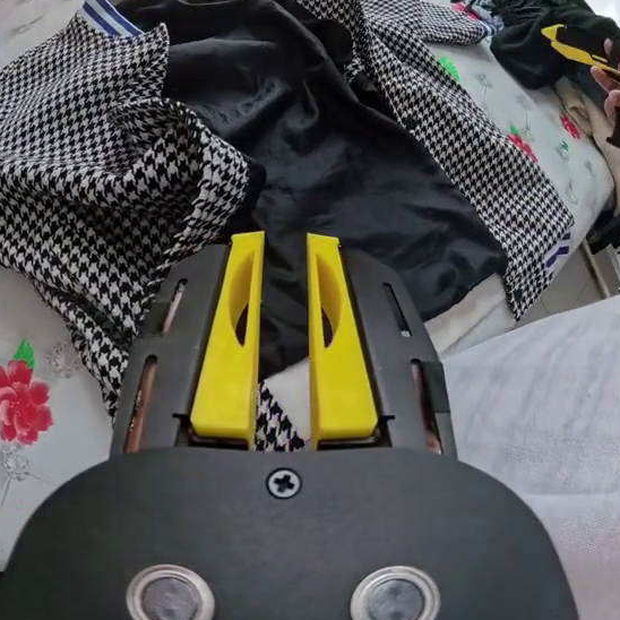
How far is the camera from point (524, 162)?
0.33 metres

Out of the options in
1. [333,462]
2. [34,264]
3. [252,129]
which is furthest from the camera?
[252,129]

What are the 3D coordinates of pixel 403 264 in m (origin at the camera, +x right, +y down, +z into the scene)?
(0.093, -0.043, 0.305)

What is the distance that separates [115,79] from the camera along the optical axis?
8.55 inches

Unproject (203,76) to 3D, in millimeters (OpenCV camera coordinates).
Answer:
(-116, -248, 267)

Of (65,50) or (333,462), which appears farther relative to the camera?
(65,50)

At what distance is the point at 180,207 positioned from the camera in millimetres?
215

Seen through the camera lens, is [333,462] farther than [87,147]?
No

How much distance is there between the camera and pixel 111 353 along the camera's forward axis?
0.643 feet

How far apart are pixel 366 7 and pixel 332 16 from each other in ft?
0.36

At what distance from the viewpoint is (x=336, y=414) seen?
0.235ft

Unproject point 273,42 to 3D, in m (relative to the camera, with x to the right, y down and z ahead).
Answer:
(-0.042, -0.321, 0.293)

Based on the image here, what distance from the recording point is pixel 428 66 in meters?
0.35

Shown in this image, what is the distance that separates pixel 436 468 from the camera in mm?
57

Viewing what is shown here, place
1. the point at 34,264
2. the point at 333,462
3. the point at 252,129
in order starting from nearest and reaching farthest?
the point at 333,462 → the point at 34,264 → the point at 252,129

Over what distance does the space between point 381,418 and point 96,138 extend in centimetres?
30.2

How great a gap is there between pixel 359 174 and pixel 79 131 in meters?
0.29

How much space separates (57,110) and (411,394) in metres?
0.35

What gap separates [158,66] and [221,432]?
1.134 ft

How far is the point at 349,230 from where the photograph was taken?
301 millimetres

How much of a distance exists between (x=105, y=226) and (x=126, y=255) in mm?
29

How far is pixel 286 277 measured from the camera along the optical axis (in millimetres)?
266

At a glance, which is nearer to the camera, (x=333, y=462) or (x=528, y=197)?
(x=333, y=462)
